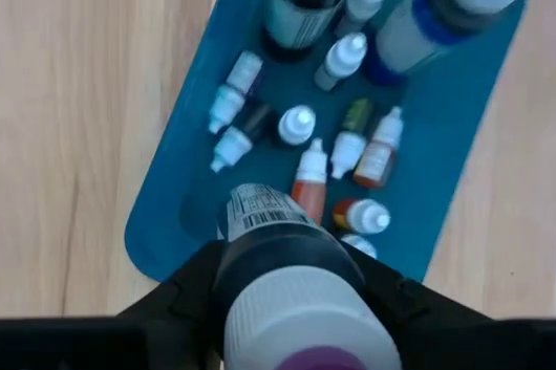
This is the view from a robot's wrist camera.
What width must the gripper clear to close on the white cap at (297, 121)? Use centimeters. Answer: 1.8 centimeters
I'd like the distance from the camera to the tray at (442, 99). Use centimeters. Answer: 21.6 centimeters
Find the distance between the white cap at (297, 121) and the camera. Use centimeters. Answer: 18.8 centimeters
